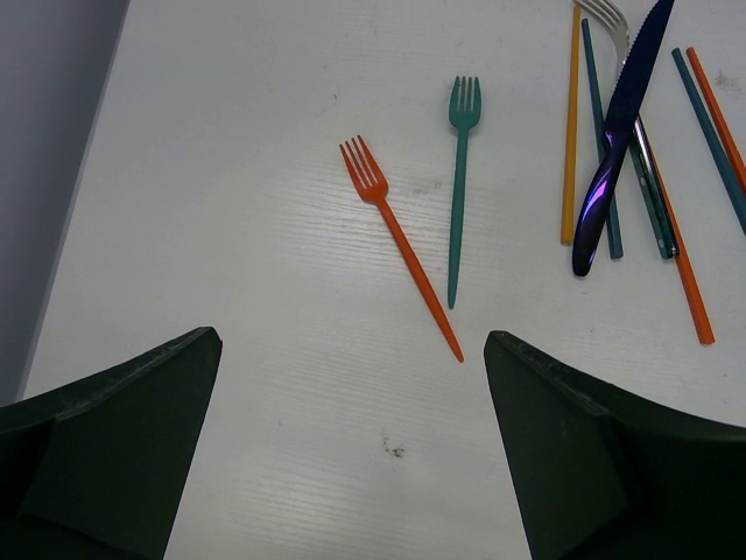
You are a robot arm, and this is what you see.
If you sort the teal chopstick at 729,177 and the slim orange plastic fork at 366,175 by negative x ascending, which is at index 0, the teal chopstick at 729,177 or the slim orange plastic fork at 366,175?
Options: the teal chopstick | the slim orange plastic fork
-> the teal chopstick
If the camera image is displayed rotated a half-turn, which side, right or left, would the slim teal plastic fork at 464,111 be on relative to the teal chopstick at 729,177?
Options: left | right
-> right
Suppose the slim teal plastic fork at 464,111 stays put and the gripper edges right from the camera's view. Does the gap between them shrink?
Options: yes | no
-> yes
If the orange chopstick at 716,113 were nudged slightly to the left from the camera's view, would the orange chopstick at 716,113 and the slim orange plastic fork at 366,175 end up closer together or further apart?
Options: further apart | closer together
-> closer together
